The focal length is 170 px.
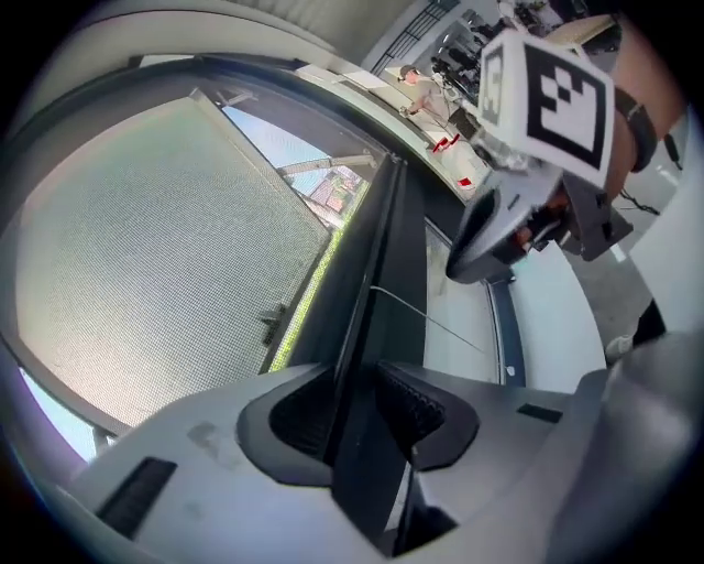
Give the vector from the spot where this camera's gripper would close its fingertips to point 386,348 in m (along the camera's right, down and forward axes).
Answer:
(0.016, -0.001, 0.013)

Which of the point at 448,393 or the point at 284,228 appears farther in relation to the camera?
the point at 284,228

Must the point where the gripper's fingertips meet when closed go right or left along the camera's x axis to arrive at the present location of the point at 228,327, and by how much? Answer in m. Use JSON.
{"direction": "left", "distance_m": 0.309}

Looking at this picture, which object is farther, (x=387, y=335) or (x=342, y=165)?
(x=342, y=165)

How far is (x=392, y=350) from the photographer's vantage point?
4.93 inches

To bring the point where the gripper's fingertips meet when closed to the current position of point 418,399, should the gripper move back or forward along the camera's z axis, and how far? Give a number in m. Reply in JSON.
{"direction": "back", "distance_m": 0.050}

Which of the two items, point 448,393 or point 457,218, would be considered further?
point 457,218

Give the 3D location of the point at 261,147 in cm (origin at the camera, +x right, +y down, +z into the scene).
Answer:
(-29.9, -42.3, 39.9)

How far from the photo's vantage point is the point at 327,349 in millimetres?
104

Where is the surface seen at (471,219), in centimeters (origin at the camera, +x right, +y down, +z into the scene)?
(11.7, -6.2, 14.4)

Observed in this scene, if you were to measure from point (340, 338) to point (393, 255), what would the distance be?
0.294 feet

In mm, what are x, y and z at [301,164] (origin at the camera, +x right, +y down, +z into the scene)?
(-165, -356, 436)

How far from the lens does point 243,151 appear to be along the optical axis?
389mm

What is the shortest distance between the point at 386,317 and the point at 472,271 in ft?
0.283

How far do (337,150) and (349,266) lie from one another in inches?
17.46

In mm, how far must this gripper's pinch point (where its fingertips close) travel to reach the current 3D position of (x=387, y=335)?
26

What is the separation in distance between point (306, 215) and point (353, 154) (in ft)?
0.868

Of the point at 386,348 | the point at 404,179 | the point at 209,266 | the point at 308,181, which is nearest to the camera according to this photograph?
the point at 386,348

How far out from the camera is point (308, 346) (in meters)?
0.101

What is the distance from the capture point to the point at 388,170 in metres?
0.262

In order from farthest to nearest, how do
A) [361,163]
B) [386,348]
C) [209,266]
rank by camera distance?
[361,163] → [209,266] → [386,348]

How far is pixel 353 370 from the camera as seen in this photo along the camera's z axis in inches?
4.12

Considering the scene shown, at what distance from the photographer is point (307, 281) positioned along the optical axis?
1.703 ft

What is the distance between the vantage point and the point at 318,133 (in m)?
0.361

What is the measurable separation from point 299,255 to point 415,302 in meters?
0.466

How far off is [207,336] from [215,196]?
1.159ft

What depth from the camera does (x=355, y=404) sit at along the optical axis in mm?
97
